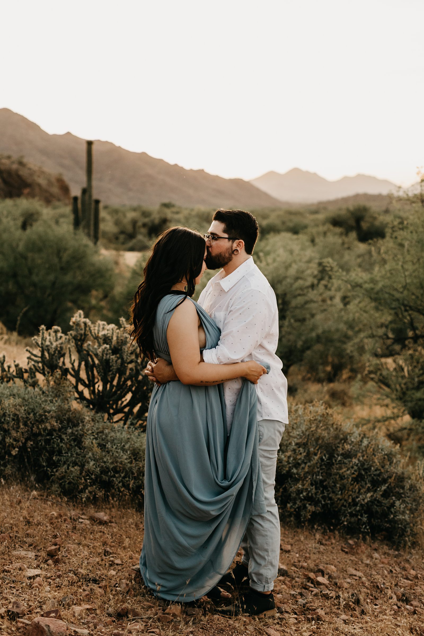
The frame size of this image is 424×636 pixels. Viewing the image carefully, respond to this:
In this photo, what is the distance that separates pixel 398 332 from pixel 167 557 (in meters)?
6.67

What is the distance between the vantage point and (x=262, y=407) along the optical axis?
2.92m

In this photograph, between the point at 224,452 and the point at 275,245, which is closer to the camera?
the point at 224,452

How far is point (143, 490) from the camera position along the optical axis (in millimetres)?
4434

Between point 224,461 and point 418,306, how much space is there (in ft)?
19.4

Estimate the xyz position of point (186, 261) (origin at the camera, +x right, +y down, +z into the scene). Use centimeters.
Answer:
(-13, -30, 276)

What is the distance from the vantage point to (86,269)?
1369cm

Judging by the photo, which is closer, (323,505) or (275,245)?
(323,505)

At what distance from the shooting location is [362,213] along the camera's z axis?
29984 millimetres

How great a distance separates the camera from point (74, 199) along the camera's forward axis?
17.2 metres

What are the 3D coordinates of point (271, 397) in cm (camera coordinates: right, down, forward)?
(33, 45, 295)

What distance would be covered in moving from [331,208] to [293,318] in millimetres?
42044

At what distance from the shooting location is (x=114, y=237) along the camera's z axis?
31219 millimetres

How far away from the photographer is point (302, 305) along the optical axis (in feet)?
33.1

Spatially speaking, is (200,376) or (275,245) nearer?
(200,376)

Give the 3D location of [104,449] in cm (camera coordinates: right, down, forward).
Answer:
(-93, 114, 451)

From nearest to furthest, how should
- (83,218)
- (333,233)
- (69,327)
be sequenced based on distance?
1. (69,327)
2. (83,218)
3. (333,233)

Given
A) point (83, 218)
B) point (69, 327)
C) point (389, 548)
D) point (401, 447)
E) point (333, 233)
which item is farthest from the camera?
point (333, 233)

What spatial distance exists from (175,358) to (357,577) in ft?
7.74

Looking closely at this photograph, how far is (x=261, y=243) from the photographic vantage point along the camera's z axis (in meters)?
13.5

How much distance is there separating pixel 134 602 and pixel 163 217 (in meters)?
33.3

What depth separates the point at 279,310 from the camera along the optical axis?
9812 millimetres

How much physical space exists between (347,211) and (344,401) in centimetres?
2320
